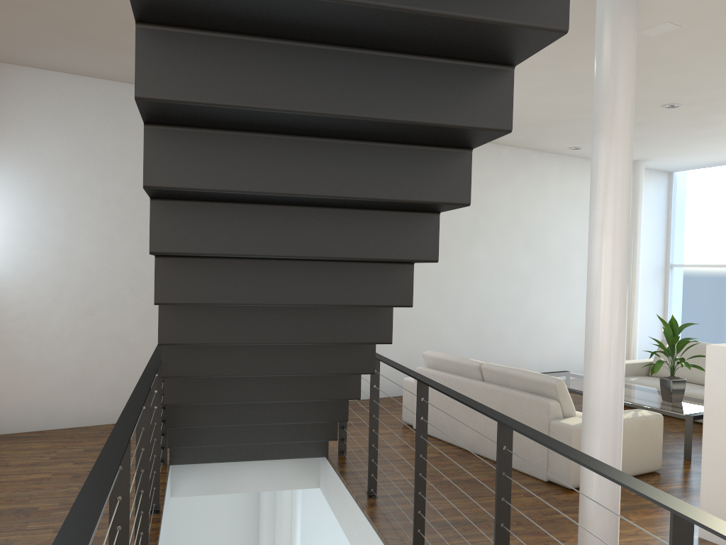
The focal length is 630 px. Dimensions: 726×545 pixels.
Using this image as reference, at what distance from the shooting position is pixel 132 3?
1.28 meters

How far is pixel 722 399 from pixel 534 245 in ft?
13.0

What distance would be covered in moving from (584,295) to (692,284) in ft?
5.00

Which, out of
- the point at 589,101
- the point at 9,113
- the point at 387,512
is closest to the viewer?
the point at 387,512

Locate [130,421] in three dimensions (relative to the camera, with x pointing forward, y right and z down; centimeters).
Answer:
(168, -62, 35)

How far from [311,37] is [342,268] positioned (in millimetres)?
970

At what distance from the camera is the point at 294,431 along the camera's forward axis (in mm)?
3492

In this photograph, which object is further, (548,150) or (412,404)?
(548,150)

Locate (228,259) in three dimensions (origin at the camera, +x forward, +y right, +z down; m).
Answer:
(2.17, -0.46, -0.10)

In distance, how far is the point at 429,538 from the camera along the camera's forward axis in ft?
8.73

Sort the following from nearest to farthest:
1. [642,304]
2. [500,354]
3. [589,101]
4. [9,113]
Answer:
1. [9,113]
2. [589,101]
3. [500,354]
4. [642,304]

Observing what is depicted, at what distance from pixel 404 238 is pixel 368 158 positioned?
38 cm

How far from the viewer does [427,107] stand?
5.12 ft

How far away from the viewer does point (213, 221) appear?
1.91 m

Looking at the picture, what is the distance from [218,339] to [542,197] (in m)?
4.91

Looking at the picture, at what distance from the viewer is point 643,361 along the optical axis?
5853 millimetres

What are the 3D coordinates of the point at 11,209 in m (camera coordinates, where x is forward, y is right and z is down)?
(4.09, -2.29, -0.52)

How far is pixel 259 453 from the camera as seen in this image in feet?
12.1

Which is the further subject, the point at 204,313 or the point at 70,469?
the point at 70,469

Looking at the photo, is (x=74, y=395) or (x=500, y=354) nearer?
(x=74, y=395)

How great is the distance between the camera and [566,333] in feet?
22.3

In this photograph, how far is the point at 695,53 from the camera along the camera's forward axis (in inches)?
140

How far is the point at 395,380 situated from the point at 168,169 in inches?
168
